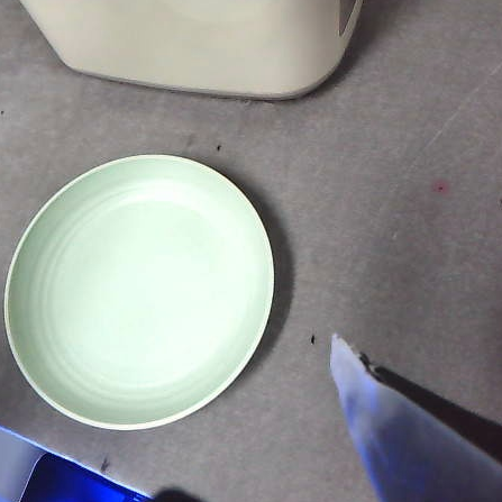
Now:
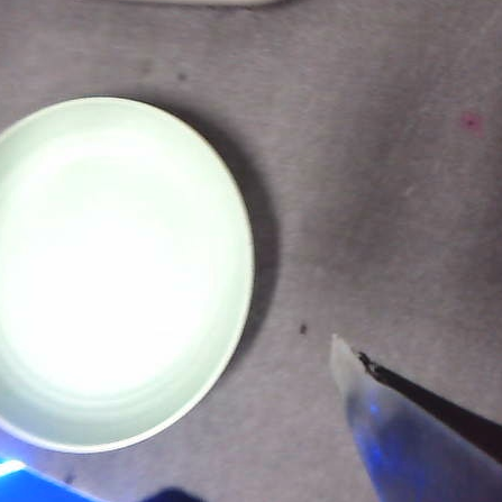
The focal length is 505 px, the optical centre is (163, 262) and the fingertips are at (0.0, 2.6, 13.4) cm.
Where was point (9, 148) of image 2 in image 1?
[78, 191]
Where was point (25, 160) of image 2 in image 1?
[90, 200]
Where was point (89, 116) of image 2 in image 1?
[146, 168]
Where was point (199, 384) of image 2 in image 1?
[223, 379]
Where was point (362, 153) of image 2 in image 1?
[358, 206]
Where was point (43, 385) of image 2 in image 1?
[89, 380]
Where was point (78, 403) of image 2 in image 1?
[119, 395]
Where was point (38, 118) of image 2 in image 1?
[104, 168]
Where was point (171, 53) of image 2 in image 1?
[210, 130]
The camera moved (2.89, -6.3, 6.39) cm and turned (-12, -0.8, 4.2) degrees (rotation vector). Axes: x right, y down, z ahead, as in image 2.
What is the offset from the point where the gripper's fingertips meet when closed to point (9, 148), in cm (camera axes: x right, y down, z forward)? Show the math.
Match in image 1: (78, 191)
Lens distortion: small
Without the rotation = (78, 191) rotated by (12, 0.8, -4.2) degrees = (72, 85)
Disparity in x = 72 - 9 = 63 px
Pixels from centre = 72 - 163 = -91 px
Depth = (focal length · move right - pixels from centre · move ahead) / disparity = (505 · 2.89 - (-91) · 6.39) / 63 = (1459.45 - (-581.49)) / 63 = 2040.94 / 63 = 32.4 cm
Right of the camera = (x - centre x) · depth / focal length = (9 - 163) · 32.4 / 505 = -9.9 cm
Down from the camera = (y - centre y) · depth / focal length = (148 - 262) · 32.4 / 505 = -7.3 cm
Offset = (right, down, depth) - fingertips = (-9.9, -7.3, 32.4) - (0.0, 2.6, 13.4) = (-9.9, -9.9, 19.0) cm
Between the fingers? no
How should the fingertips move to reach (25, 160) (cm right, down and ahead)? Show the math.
Match in image 1: (90, 200)
Lens distortion: small
Without the rotation = (90, 200) rotated by (12, 0.8, -4.2) degrees = (85, 94)
Disparity in y = 94 - 160 = -66 px
Pixels from centre = 94 - 262 = -168 px
Depth = (focal length · move down - pixels from centre · move ahead) / disparity = (505 · (-6.3) - (-168) · 6.39) / (-66) = (-3181.5 - (-1073.52)) / (-66) = -2107.98 / (-66) = 31.9 cm
Right of the camera = (x - centre x) · depth / focal length = (25 - 163) · 31.9 / 505 = -8.7 cm
Down from the camera = (y - centre y) · depth / focal length = (160 - 262) · 31.9 / 505 = -6.4 cm
Offset = (right, down, depth) - fingertips = (-8.7, -6.4, 31.9) - (0.0, 2.6, 13.4) = (-8.7, -9.0, 18.5) cm
Between the fingers? no
